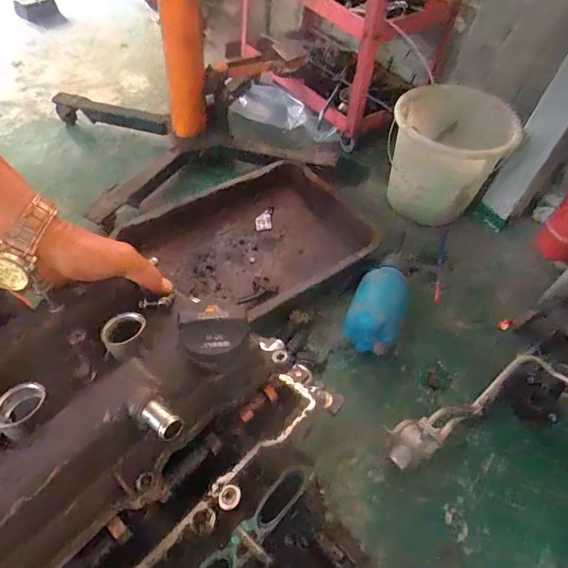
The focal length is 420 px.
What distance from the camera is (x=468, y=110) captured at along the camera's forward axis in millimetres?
1266

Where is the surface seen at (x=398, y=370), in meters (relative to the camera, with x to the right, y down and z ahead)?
(0.259, 0.195, 0.950)

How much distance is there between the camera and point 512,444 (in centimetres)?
88.9

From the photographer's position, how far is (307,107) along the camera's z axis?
60.32 inches

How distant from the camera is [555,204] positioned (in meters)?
1.25

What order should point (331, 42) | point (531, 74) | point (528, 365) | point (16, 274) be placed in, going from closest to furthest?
1. point (16, 274)
2. point (528, 365)
3. point (531, 74)
4. point (331, 42)

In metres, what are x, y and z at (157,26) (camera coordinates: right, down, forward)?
(-0.607, -1.233, 2.007)

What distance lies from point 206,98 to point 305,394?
3.869 ft

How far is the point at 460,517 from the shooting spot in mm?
819

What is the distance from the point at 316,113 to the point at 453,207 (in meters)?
0.60

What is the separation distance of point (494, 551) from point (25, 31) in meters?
2.33

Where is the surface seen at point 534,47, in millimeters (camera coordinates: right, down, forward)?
(686, -648, 1152)

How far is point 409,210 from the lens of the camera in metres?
1.26

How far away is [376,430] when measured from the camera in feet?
2.87

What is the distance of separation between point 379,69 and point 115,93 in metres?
0.98

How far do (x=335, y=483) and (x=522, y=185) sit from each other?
1.02m

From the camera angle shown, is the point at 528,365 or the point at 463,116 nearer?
the point at 528,365

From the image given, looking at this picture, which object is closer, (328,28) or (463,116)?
(463,116)

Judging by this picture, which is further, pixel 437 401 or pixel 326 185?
pixel 326 185

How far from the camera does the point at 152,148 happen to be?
55.26 inches

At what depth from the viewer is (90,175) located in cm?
138.3

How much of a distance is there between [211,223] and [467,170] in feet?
2.36

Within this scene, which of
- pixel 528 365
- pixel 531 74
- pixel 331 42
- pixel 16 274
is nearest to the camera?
pixel 16 274
